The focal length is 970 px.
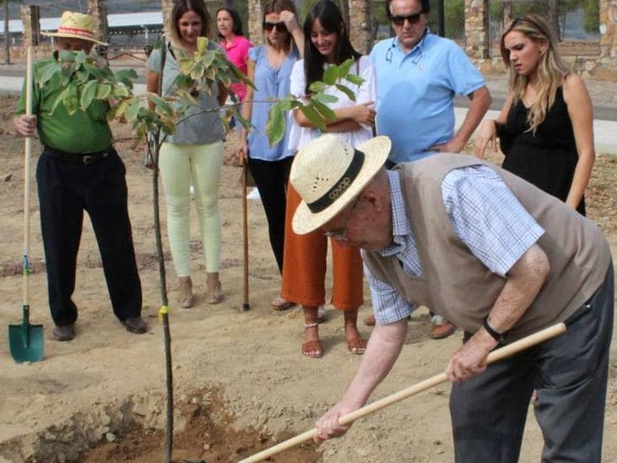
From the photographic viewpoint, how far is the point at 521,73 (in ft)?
14.3

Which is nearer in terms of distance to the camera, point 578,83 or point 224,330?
point 578,83

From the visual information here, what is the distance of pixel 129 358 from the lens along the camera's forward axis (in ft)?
17.5

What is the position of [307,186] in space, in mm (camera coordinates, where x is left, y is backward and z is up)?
(3, -2673, 124)

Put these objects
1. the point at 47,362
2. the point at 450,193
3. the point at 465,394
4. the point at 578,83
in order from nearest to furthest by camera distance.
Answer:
the point at 450,193
the point at 465,394
the point at 578,83
the point at 47,362

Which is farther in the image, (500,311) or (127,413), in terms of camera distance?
(127,413)

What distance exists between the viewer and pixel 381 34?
35038 millimetres

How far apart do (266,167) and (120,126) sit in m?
8.97

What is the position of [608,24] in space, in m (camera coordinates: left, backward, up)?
(-6.77, -22.12, 4.65)

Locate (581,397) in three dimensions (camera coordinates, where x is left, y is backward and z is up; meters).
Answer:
(-0.83, -2.97, -0.50)

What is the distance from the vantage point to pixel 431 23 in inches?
1284

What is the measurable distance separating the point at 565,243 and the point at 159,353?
3.07 metres

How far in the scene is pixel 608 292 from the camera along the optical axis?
2940 millimetres

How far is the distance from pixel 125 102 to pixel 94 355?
2107 mm

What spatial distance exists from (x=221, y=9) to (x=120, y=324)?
2.28 m

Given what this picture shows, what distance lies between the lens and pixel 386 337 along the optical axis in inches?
125

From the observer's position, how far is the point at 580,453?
301 centimetres

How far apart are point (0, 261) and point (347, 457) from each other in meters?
4.01

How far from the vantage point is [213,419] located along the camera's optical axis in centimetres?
481

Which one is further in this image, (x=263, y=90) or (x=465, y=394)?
(x=263, y=90)

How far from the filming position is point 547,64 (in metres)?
4.29

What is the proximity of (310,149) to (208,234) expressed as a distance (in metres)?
3.46

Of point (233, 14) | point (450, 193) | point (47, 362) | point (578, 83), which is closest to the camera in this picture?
point (450, 193)
